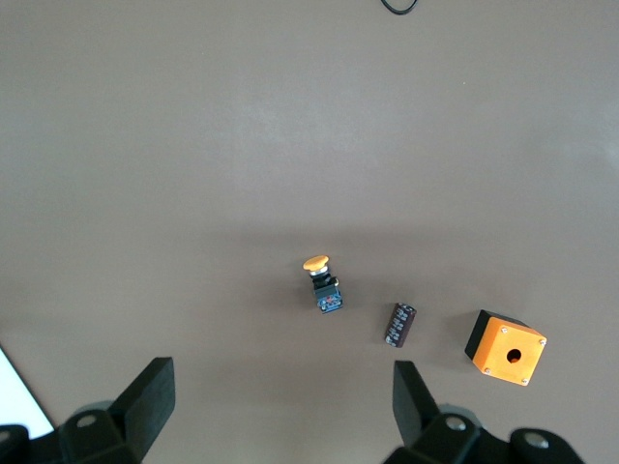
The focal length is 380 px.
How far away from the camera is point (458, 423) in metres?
0.10

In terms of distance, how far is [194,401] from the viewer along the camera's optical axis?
1.991 ft

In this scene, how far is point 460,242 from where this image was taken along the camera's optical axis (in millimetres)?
565

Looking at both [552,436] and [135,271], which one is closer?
[552,436]

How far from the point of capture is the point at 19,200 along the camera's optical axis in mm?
556

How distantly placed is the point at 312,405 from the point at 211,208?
356 mm

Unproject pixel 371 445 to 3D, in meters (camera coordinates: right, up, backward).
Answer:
(0.100, -0.353, -0.619)

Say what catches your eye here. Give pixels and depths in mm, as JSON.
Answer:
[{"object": "button", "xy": [323, 285], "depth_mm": 548}]

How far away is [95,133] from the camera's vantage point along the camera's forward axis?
54.1 cm

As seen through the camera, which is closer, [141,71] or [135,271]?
[141,71]

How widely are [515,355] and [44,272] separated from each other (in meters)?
0.72

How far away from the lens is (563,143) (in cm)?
54.2

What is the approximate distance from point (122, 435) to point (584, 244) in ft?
2.15

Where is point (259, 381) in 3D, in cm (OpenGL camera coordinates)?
(-8.4, -23.8, -60.1)

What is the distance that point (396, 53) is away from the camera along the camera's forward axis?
0.52 m

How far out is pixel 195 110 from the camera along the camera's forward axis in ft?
1.76

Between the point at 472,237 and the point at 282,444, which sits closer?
the point at 472,237

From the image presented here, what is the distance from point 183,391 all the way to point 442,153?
55.0cm
